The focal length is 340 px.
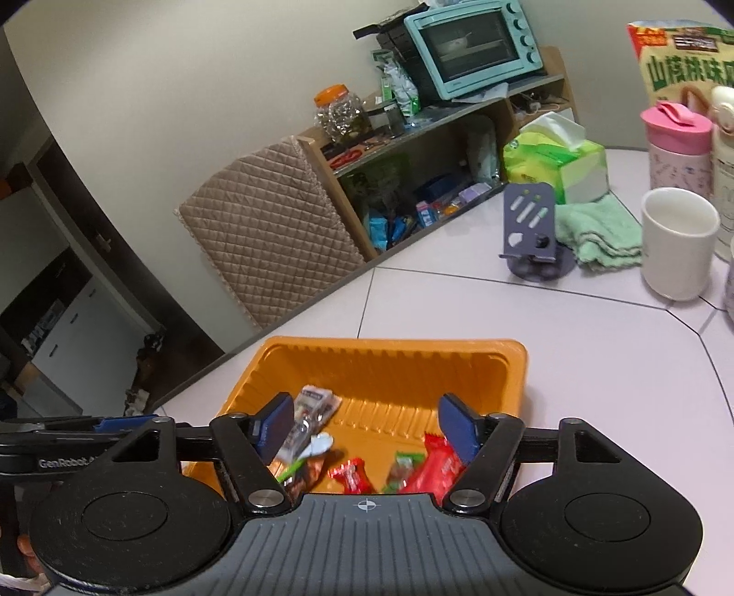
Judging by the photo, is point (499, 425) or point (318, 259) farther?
point (318, 259)

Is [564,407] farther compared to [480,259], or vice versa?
[480,259]

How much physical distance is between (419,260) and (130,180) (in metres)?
1.125

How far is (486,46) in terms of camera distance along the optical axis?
0.790 metres

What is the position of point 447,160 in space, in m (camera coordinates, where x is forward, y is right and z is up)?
(1.222, 0.313, 0.617)

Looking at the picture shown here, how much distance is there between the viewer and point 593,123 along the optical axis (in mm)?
836

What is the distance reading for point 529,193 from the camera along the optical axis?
1.014 ft

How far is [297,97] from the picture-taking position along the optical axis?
3.208ft

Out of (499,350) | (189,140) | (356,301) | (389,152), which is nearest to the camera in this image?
(499,350)

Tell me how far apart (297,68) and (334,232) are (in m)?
0.607

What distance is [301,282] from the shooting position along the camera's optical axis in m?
1.093

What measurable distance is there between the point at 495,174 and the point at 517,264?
833 mm

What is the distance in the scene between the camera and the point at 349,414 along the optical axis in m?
0.330

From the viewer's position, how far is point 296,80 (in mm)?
943

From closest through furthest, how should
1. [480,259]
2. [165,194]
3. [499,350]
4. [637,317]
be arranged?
1. [499,350]
2. [637,317]
3. [480,259]
4. [165,194]

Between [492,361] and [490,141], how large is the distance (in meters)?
1.005

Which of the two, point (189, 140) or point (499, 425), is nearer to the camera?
point (499, 425)

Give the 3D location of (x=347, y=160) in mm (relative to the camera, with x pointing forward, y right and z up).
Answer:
(818, -51, 403)

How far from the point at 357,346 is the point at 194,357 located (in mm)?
2264

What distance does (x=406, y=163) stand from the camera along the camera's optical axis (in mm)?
1219

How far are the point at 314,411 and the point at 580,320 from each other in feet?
0.892

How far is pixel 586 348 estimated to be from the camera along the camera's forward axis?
10.20 inches

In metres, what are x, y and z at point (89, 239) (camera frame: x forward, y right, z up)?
(2.214, -2.443, 0.682)
